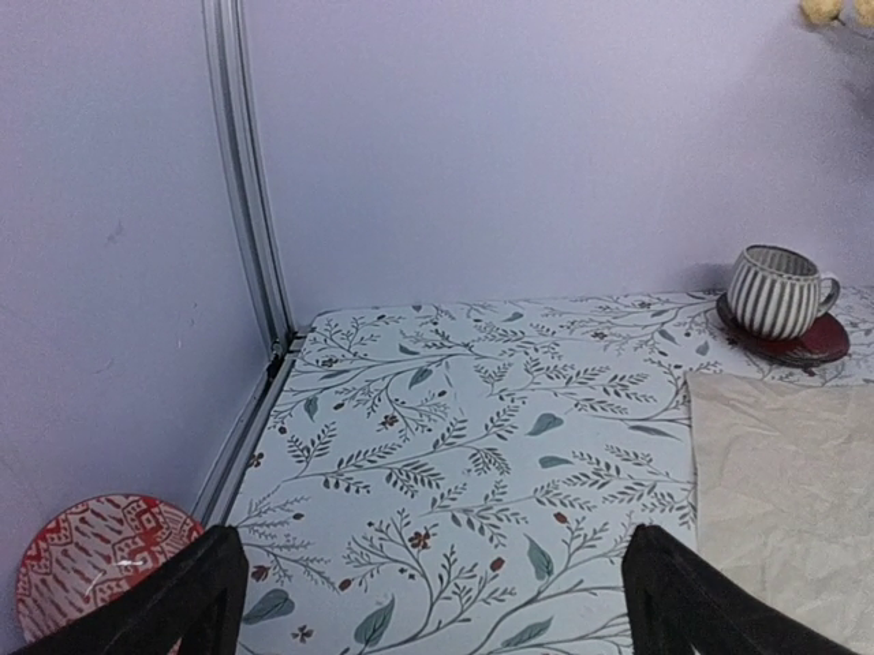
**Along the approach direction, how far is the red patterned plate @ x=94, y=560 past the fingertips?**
around 5.4 cm

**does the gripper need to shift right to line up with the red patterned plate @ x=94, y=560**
no

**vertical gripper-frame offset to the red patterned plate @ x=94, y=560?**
12.1 cm down

